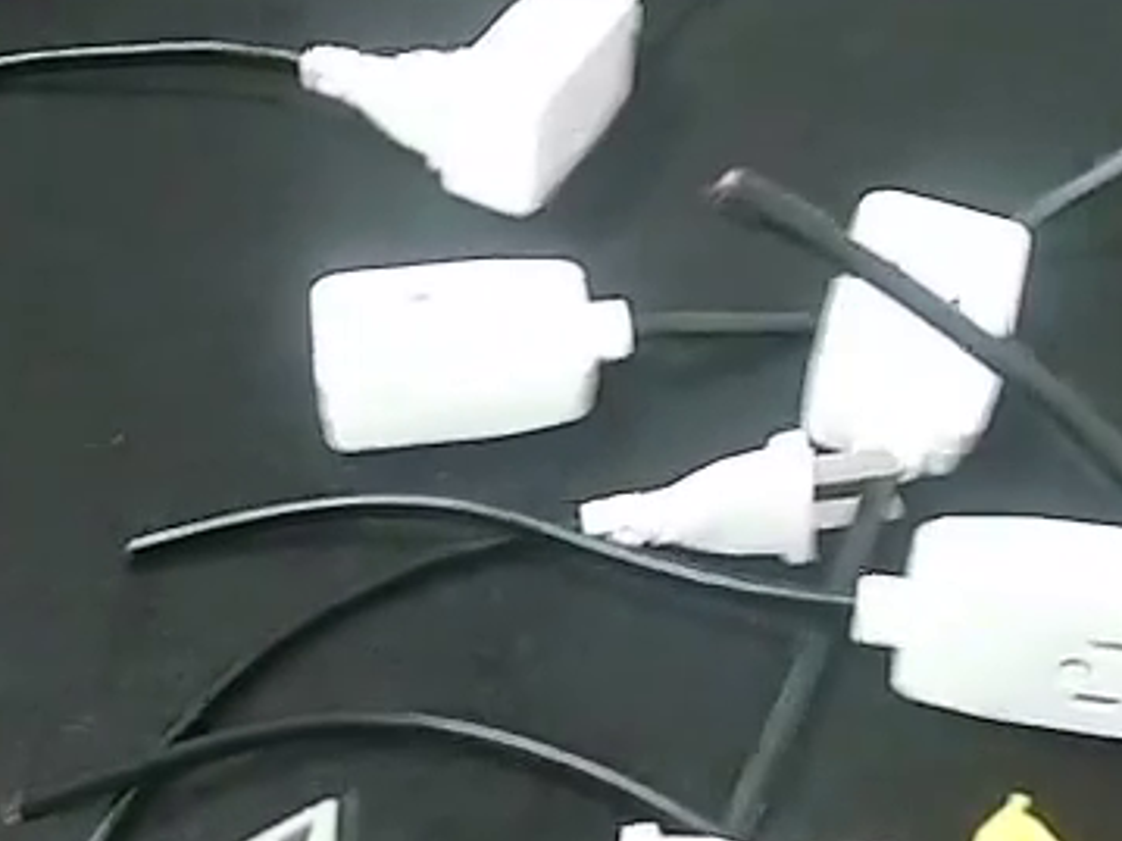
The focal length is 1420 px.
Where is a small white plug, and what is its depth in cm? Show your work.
Pixel: (1073, 626)
Edges: (1048, 726), (1076, 524)
Size in pixels = √((1076 - 1048)² + (726 - 524)²) = 204 px
Physical size ≈ 3.1 cm
Depth = focal length × physical size / size in pixels = 1420 × 3.1 / 204 = 21.6 cm
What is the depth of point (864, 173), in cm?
27.4
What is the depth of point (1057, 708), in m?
0.214
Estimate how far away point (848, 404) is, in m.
0.231
